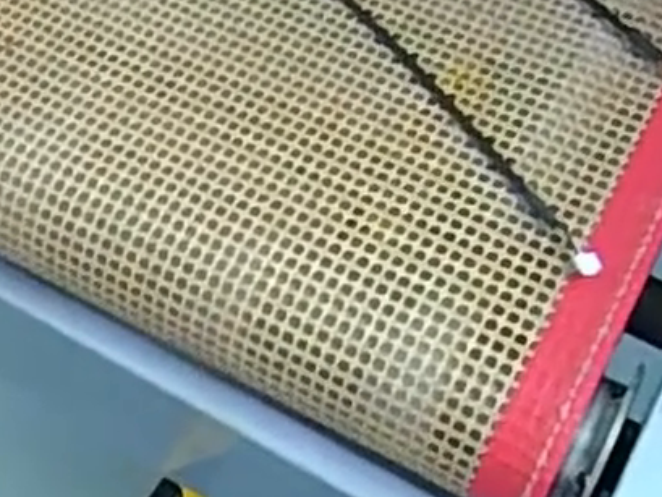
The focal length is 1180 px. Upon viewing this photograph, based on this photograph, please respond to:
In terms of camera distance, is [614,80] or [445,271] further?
[614,80]

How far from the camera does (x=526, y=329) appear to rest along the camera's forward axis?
1.196ft

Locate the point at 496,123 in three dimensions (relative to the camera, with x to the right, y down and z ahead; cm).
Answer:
(5.7, -4.3, 40.7)

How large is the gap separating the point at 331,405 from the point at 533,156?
0.354ft

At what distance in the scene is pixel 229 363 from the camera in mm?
396

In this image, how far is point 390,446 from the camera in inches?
14.86

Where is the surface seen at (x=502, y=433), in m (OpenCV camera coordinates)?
(0.051, 0.054, 0.356)

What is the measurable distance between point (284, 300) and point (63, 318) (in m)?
0.102

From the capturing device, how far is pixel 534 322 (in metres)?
0.366

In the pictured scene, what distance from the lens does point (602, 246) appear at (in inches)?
14.84

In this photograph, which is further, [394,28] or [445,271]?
[394,28]

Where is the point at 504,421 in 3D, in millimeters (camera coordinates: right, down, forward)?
(51, 51, 356)

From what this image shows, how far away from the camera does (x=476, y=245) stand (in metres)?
0.383

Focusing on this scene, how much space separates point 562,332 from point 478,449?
0.043 metres

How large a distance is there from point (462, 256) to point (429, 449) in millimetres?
61

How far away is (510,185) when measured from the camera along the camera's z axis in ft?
1.292

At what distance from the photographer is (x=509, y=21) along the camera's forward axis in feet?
1.411

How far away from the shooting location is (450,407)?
360 mm

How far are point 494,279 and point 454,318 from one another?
0.019 metres

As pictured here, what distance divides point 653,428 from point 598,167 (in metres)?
0.098
